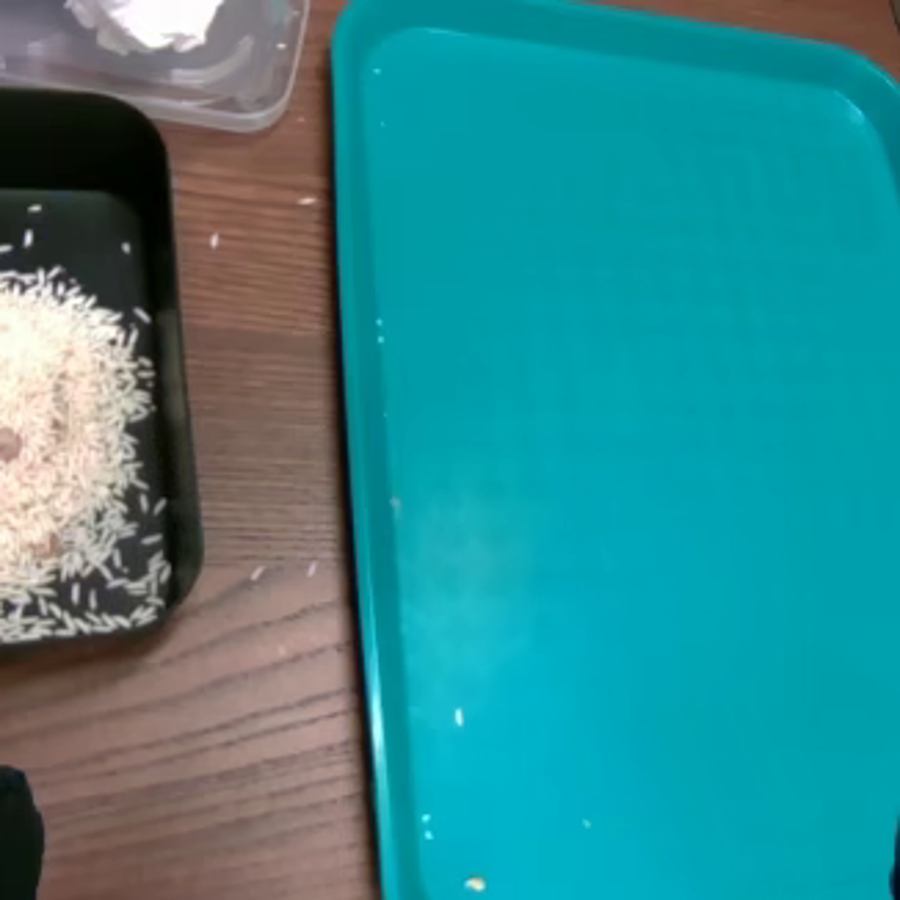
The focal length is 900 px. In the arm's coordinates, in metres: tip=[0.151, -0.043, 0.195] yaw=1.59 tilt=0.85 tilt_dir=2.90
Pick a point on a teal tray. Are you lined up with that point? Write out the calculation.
Teal tray: at (719, 622)
Where the gripper would land if lowered straight down: (279, 821)
Error right in the image: about 0.160 m
Error up in the image: about 0.074 m
Image right, in the arm's axes = (cos(yaw), sin(yaw)) = (cos(1.59), sin(1.59)) = (-0.019, 1.000)
Image up, in the arm's axes = (-sin(yaw), cos(yaw)) = (-1.000, -0.019)
Move = error right * image right + error up * image up = 0.160 * (-0.019, 1.000) + 0.074 * (-1.000, -0.019) = (-0.077, 0.159) m
Goal = tip + move = (0.151, -0.043) + (-0.077, 0.159) = (0.074, 0.116) m
Length of the move = sqrt((-0.077)^2 + 0.159^2) = 0.177 m
Lined up (within 0.02 m)? 0.177 >= 0.02, so no
